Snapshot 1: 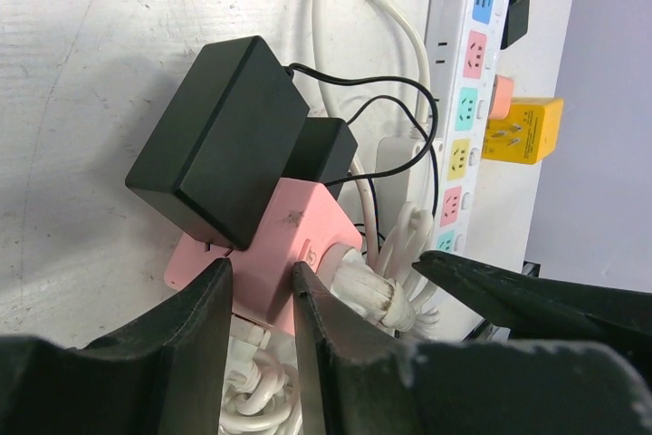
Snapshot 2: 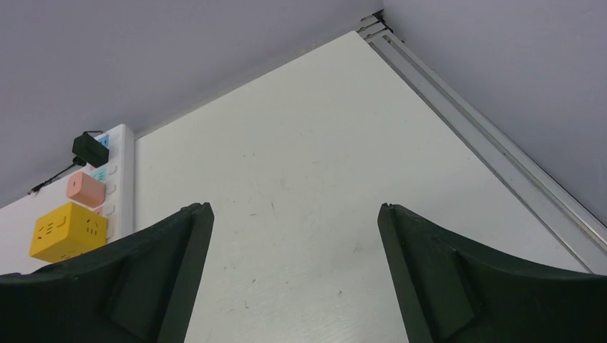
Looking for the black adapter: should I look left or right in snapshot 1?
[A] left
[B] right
A
